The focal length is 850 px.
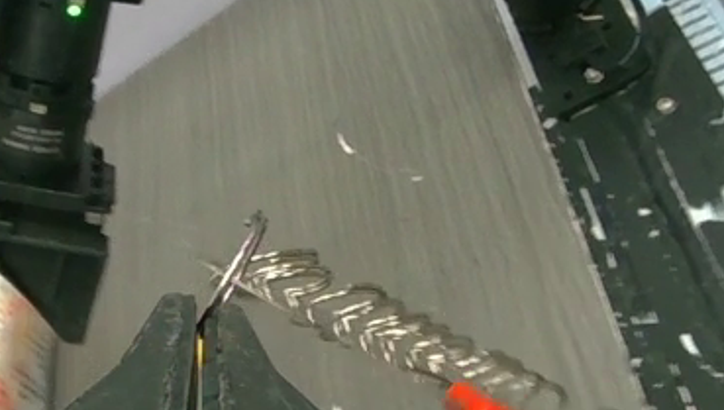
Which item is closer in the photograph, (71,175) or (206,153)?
(71,175)

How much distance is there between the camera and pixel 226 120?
2.733 ft

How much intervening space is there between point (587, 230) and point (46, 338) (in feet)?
1.699

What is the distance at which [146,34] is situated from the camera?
97.1cm

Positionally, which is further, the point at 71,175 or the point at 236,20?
the point at 236,20

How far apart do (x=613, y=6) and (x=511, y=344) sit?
0.245 meters

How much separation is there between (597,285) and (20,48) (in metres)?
0.359

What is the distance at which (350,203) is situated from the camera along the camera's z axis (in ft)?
2.248

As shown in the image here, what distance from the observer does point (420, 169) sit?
661mm

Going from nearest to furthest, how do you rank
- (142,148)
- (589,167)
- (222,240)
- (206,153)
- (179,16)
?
(589,167) → (222,240) → (206,153) → (142,148) → (179,16)

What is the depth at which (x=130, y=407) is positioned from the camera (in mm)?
92

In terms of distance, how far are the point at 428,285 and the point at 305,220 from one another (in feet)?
0.469

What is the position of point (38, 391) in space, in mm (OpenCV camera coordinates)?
(-303, 176, 755)

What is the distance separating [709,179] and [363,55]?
326mm

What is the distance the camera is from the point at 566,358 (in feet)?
1.724

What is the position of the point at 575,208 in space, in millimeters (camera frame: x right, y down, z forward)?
(132, 3, 572)

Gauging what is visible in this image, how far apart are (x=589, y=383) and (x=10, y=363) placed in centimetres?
49.1

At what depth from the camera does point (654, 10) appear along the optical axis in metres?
0.610

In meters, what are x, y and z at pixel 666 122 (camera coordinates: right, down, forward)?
(0.183, -0.050, 0.563)

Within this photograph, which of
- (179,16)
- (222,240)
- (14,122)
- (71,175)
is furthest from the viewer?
(179,16)

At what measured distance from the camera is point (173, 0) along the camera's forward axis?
3.102 feet

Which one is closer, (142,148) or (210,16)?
(142,148)

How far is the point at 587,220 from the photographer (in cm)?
56.3
